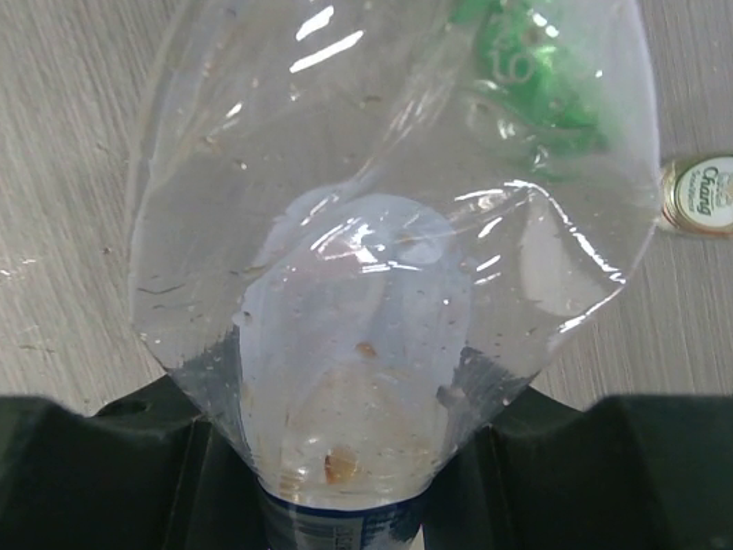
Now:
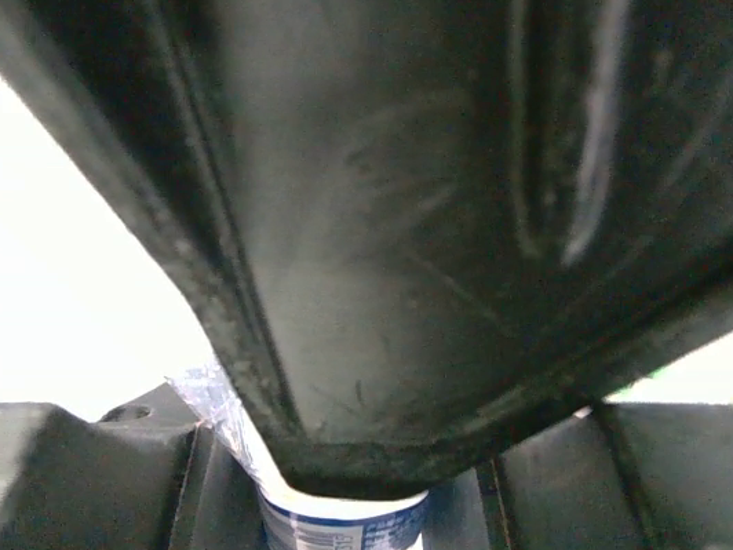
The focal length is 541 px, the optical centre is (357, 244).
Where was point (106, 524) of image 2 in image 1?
on the gripper
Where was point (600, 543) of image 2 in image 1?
on the gripper
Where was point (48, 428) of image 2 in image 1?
on the gripper
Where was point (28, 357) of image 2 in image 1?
out of view
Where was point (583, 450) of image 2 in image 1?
on the gripper
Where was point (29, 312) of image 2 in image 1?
out of view
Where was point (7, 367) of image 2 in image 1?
out of view
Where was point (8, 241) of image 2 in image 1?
out of view
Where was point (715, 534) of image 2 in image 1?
on the gripper
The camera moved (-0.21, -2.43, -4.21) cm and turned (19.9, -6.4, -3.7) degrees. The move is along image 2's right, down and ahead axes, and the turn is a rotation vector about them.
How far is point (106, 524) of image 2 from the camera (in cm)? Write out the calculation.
Same point in image 1: it moves with the camera, so can't triangulate
Depth ~ 4.9 cm
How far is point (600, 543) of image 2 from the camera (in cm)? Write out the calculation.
Same point in image 1: it moves with the camera, so can't triangulate
Depth ~ 3.5 cm
